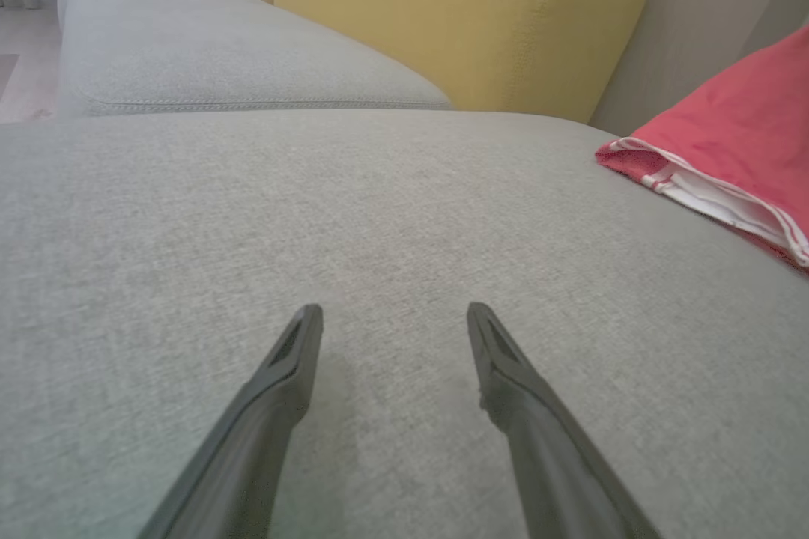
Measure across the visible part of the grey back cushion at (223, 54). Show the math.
Actual span ~ 47.7 cm
Edge pixels: (62, 58), (376, 52)
Apparent span = sqrt((376 - 62)**2 + (58 - 52)**2) = 314 px
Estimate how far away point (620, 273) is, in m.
0.18
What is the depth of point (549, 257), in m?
0.17
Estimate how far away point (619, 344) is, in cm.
14.1
